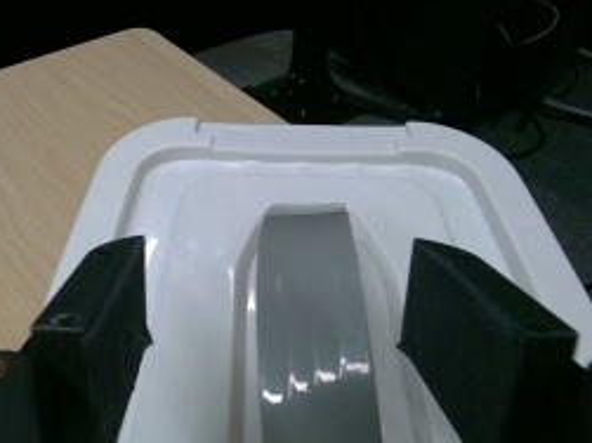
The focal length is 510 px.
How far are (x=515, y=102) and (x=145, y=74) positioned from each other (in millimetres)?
1483

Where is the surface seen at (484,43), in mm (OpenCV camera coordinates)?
(499, -478, 1467)

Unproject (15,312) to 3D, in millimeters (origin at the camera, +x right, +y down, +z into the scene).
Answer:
(-173, 56, 296)

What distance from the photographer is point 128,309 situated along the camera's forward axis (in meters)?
0.081

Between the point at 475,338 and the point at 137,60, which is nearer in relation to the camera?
the point at 475,338

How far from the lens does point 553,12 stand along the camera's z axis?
1614 mm

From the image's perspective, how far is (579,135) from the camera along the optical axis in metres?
1.685

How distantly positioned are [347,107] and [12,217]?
1450 mm

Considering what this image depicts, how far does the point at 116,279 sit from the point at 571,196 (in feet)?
5.214

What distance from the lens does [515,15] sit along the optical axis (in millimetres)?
1569

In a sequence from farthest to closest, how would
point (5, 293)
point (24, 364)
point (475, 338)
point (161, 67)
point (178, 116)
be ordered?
point (161, 67), point (178, 116), point (5, 293), point (475, 338), point (24, 364)

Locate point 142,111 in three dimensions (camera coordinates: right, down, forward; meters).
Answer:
(-0.140, -0.100, 0.455)

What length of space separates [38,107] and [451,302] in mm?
460

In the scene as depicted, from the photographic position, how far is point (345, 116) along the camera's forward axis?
1.687 meters

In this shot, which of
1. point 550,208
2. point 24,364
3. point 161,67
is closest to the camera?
point 24,364

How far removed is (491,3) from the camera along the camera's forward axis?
4.586 ft

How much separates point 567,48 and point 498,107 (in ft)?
0.756

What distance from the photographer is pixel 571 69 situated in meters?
1.978

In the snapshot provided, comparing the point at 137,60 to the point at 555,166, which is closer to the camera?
the point at 137,60

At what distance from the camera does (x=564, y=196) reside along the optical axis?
147.2 centimetres

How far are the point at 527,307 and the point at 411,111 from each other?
1658 mm

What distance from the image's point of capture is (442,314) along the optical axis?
3.62 inches
